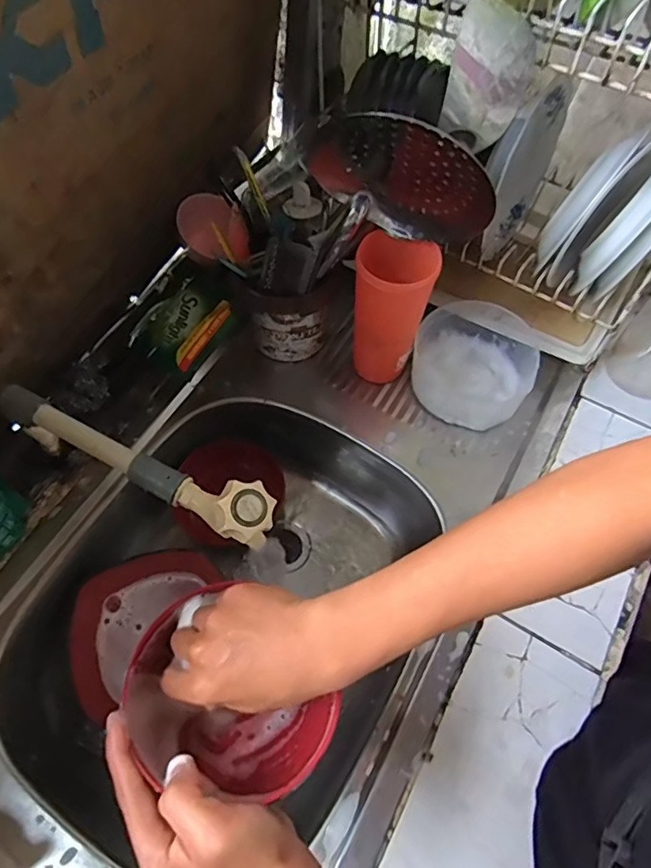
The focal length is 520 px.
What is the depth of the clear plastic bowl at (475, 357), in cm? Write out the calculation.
Edge pixels: (475, 301), (475, 431)
Real span ≈ 16.3 cm
Span in the image = 431 − 301 = 130 px
Distance from the camera = focal length × real span / span in the image = 520 × 16.3 / 130 = 65.2 cm
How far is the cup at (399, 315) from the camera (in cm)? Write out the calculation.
Edge pixels: (403, 239), (369, 382)
Real span ≈ 16.9 cm
Span in the image = √((403 − 369)² + (382 − 239)²) = 147 px
Distance from the camera = focal length × real span / span in the image = 520 × 16.9 / 147 = 59.8 cm
